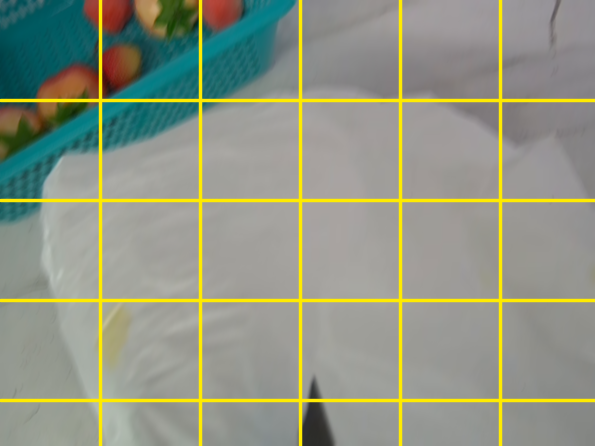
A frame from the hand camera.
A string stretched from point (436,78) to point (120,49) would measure 28.3 cm.
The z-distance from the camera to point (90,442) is 31.5 cm.
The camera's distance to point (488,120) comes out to 32.8 cm.
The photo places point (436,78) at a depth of 34.0 cm.
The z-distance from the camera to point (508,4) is 34.6 cm.
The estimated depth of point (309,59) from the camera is 35.7 cm.
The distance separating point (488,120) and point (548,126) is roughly 4.5 cm.
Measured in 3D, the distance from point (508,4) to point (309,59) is 18.5 cm.
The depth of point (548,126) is 32.1 cm.
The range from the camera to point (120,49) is 33.8 cm.
